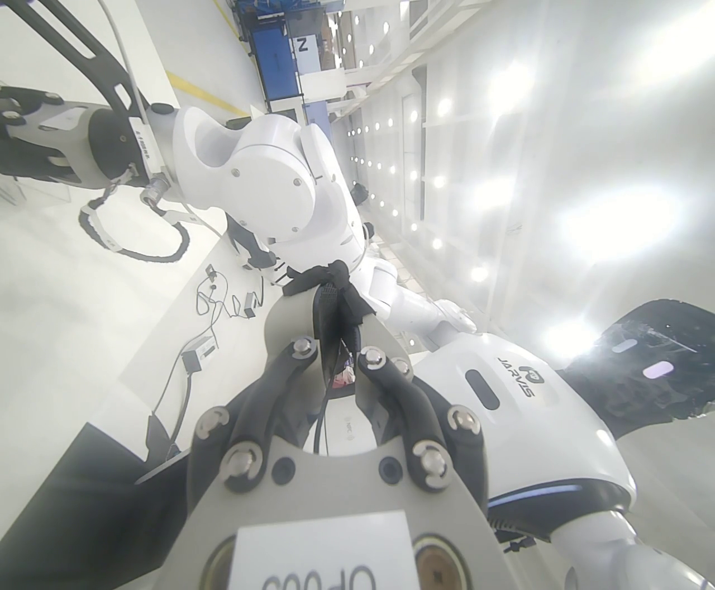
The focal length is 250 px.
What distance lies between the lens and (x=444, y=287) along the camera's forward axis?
18.913 feet

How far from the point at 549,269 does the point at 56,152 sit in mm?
4915

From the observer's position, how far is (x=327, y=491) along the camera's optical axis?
57 mm

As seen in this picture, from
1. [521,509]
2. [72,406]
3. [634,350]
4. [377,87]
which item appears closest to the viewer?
[72,406]

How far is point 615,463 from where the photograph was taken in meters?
0.335

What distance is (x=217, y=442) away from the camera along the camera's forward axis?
0.070m

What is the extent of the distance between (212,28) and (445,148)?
423.0cm

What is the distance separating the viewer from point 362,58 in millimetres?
5718

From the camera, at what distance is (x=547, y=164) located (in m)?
3.509

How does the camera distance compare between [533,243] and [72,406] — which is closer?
[72,406]

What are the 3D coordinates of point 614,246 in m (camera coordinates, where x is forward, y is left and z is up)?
(3.067, -3.326, 0.572)

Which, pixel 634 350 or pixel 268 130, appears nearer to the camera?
pixel 268 130

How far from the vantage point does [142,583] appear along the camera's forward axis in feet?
1.320

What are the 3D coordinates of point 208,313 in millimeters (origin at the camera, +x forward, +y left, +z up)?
(1745, 952, -144)

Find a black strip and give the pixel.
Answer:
(329, 279)

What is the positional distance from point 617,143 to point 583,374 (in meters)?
3.993

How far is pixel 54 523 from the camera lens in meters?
0.430

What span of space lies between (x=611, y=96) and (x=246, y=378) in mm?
4823
